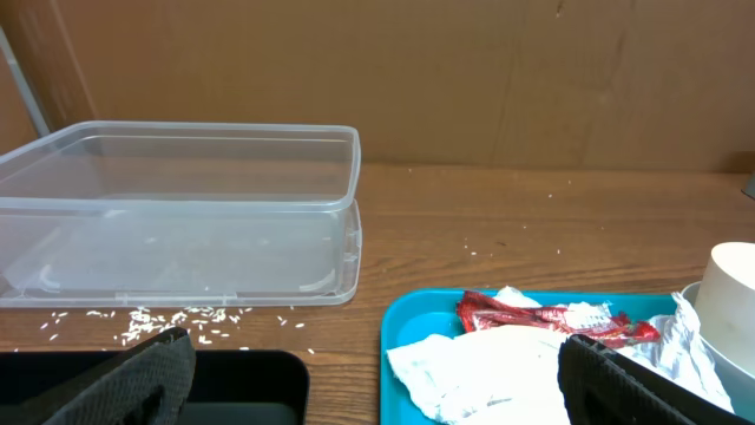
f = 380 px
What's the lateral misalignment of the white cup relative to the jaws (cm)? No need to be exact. right 23
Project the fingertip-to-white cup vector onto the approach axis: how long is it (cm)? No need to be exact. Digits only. 13
